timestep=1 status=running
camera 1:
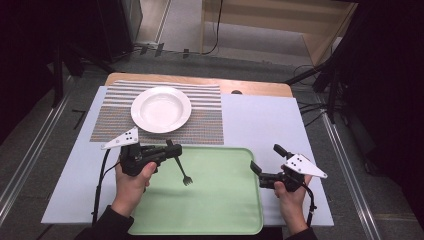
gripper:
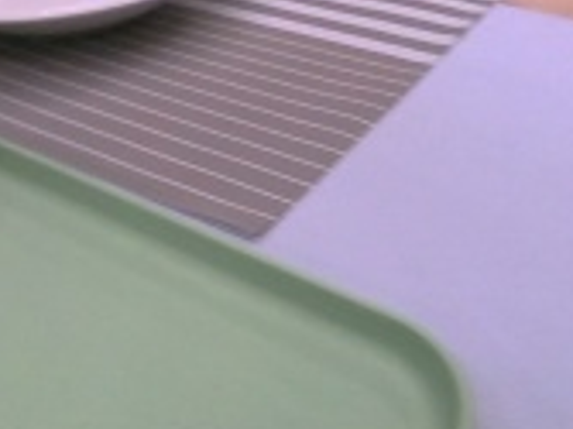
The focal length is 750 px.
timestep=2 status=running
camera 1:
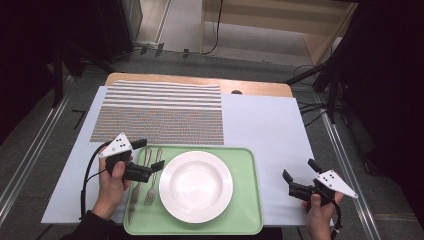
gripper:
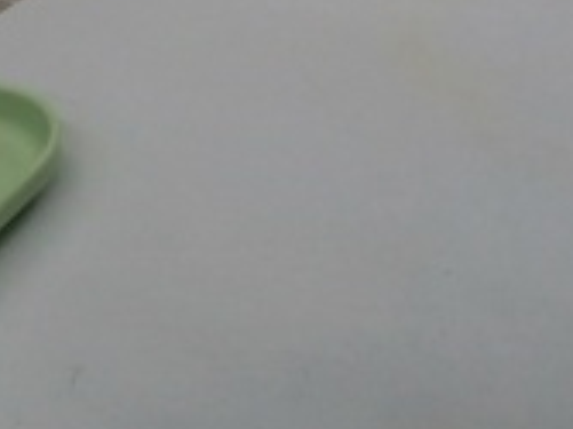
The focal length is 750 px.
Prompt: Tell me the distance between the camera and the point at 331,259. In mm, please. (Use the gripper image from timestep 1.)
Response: About 259 millimeters.

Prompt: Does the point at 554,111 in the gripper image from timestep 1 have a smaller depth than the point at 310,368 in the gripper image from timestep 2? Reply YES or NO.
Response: NO.

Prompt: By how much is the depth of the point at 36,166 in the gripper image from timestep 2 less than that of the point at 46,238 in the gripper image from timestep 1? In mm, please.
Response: 59 millimeters.

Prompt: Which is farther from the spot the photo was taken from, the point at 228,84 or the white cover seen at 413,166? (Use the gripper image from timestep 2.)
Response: The point at 228,84.

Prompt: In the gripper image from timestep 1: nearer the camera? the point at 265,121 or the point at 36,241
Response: The point at 36,241.

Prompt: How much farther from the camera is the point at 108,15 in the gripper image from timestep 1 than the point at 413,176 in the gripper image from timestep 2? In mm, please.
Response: 130 millimeters.

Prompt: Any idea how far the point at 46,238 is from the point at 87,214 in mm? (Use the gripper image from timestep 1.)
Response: About 17 millimeters.

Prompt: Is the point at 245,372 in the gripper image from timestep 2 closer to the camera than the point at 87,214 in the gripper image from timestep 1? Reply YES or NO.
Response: YES.

